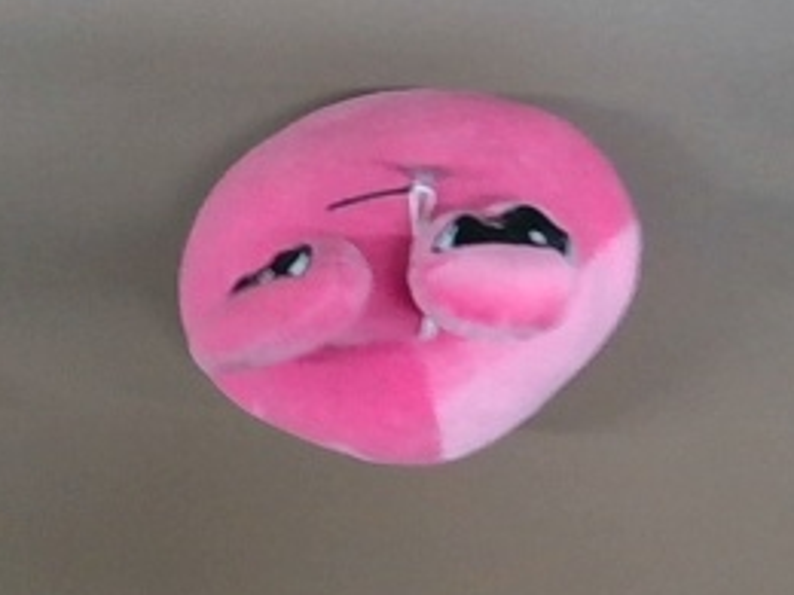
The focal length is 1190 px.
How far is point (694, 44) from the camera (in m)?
0.526
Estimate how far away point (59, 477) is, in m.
0.615
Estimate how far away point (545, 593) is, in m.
0.598
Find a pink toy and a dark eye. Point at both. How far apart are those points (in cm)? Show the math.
Pink toy: at (416, 257), depth ≈ 38.5 cm
Dark eye: at (288, 263), depth ≈ 39.7 cm
Offset in the image plane ≈ 4.3 cm
Depth offset = 39.7 − 38.5 = 1.2 cm
Distance = √(offset in the image plane² + depth offset²) = √(4.3² + 1.2²) = 4.5 cm
